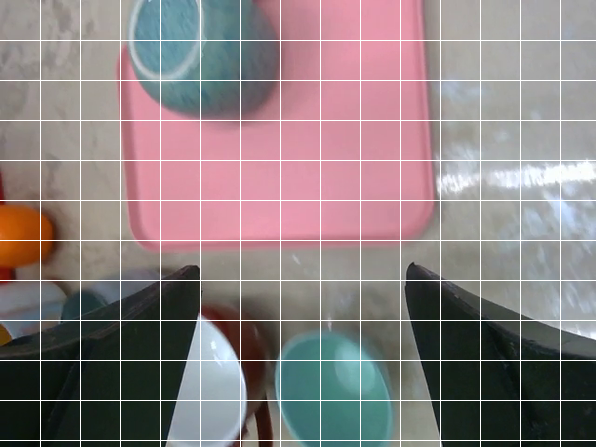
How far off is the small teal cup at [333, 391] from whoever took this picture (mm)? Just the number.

299

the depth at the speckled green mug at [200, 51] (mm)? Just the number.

244

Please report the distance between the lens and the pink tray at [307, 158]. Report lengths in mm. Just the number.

307

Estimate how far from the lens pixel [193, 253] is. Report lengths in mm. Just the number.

368

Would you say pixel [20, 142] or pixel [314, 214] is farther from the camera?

pixel [20, 142]

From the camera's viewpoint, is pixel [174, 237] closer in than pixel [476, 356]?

nope

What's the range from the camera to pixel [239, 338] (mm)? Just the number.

269

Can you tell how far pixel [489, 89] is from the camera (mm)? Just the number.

250

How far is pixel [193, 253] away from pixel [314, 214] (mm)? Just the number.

139

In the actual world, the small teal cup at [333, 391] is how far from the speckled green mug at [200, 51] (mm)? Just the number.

274

